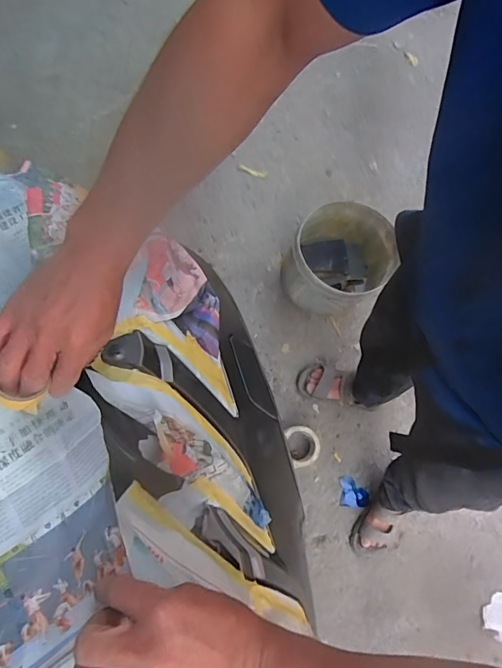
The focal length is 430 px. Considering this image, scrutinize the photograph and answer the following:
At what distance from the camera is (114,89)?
54.64 inches

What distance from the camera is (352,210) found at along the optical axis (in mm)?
1152

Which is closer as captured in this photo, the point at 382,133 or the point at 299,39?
the point at 299,39

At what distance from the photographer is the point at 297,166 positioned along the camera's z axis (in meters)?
1.345

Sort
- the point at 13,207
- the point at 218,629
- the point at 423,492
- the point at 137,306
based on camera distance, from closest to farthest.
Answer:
the point at 218,629, the point at 13,207, the point at 137,306, the point at 423,492

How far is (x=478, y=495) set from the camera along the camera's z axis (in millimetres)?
599

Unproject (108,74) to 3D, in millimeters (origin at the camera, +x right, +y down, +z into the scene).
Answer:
(-459, -838, 1391)

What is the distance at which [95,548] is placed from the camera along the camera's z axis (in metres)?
0.355

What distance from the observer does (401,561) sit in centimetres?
116.7

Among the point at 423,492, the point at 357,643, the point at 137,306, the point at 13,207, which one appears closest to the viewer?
the point at 13,207

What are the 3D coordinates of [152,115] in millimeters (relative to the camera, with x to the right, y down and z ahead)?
(-71, -157, 311)

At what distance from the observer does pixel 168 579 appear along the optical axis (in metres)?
0.396

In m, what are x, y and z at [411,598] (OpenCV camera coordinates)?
(0.431, 0.712, 1.181)

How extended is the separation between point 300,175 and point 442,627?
1.343 m

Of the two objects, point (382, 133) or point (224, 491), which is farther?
point (382, 133)

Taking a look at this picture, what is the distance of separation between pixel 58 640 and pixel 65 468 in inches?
5.08

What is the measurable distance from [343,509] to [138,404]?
0.898m

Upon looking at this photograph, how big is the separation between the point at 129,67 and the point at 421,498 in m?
1.501

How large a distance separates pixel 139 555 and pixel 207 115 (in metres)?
0.371

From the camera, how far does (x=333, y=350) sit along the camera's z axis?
1.266 metres

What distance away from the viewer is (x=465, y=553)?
119.5 cm

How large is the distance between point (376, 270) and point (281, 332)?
1.048ft

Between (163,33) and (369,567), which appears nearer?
(369,567)
